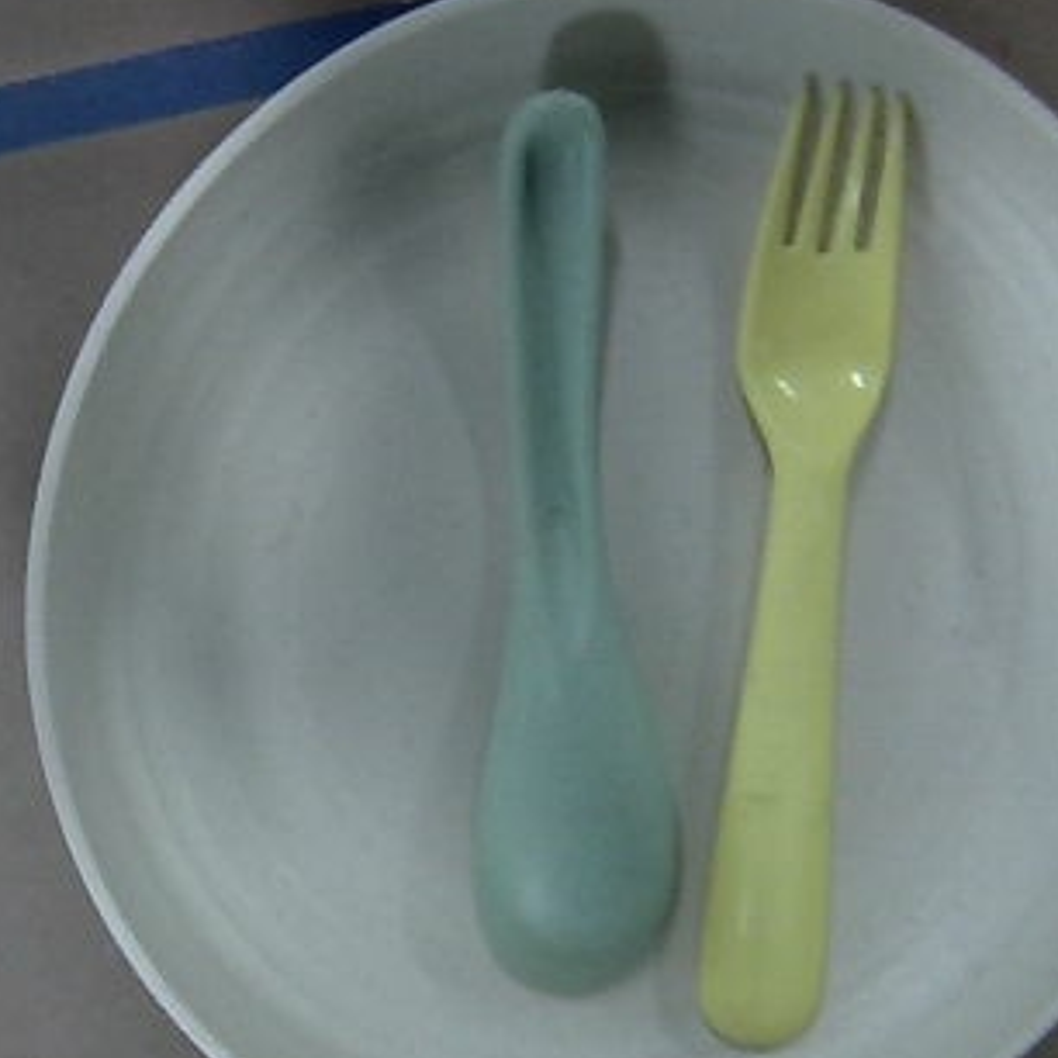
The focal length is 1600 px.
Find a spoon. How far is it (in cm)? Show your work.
Pixel: (579, 855)
Opposite edges: (575, 95), (575, 994)
Span in pixels = 994 - 95 = 899 px
True span ≈ 14.2 cm
Distance = focal length * true span / span in pixels = 1600 * 14.2 / 899 = 25.3 cm
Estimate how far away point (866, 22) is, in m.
0.24
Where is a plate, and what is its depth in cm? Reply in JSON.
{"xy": [271, 527], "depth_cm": 24.8}
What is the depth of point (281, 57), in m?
0.24
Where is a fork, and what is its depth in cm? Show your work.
Pixel: (817, 344)
Opposite edges: (767, 1044), (835, 88)
Span in pixels = sqrt((835 - 767)^2 + (1044 - 88)^2) = 958 px
True span ≈ 15.4 cm
Distance = focal length * true span / span in pixels = 1600 * 15.4 / 958 = 25.7 cm
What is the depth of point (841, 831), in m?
0.27
